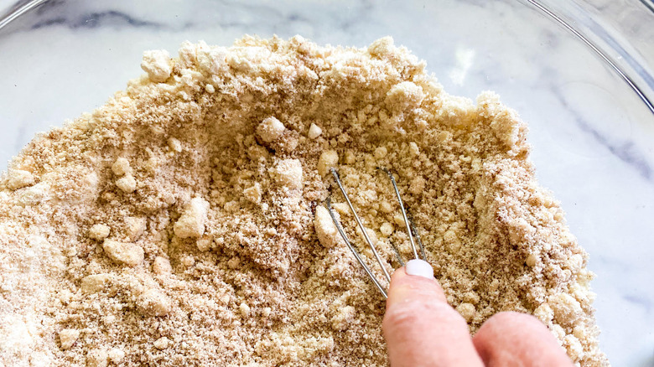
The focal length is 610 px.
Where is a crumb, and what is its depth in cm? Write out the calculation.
Pixel: (192, 219)
Endpoints: (182, 237), (203, 199)
Apparent span = sqrt((203 - 182)**2 + (237 - 199)**2) = 43 px
Physical span ~ 1.4 cm
Depth = focal length * physical span / apparent span = 610 * 1.4 / 43 = 19.9 cm
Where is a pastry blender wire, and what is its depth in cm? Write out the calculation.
Pixel: (365, 233)
Endpoints: (331, 169), (402, 265)
Apparent span = sqrt((402 - 331)**2 + (265 - 169)**2) = 119 px
Physical span ~ 3.9 cm
Depth = focal length * physical span / apparent span = 610 * 3.9 / 119 = 20.0 cm
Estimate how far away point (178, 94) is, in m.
0.19
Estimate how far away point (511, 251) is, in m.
0.19
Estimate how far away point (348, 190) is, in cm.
20.1
